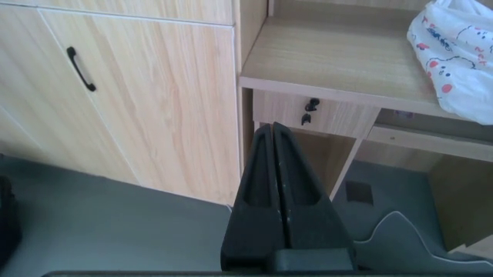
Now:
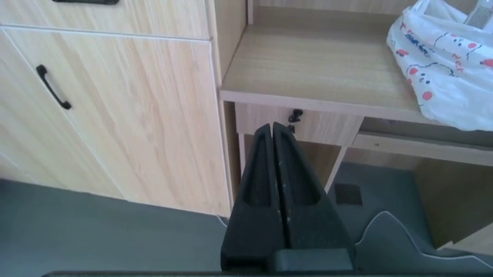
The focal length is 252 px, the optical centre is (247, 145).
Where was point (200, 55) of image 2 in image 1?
[223, 41]
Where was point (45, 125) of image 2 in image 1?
[69, 107]
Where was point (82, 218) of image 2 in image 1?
[97, 201]
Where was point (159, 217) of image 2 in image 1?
[171, 204]
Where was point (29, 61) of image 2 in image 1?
[60, 42]
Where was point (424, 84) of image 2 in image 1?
[444, 76]
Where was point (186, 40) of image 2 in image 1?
[210, 25]
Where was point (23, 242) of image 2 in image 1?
[43, 220]
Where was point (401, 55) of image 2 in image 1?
[422, 49]
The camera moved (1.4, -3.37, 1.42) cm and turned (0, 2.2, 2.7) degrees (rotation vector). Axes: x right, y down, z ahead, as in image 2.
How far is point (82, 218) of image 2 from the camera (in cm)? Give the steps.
In image 1: (97, 201)
Lens distortion: small
Corrected for the turn = (97, 201) rotated by (0, -2.2, -2.7) degrees = (86, 210)
Shift in y = 210 - 218 = -8 px, too small to triangulate
Depth by eye ≈ 108.1 cm
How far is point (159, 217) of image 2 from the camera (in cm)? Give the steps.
In image 1: (171, 204)
Lens distortion: small
Corrected for the turn = (171, 204) rotated by (0, -2.2, -2.7) degrees = (163, 209)
Shift in y = 209 - 217 = -8 px, too small to triangulate
Depth by eye ≈ 109.2 cm
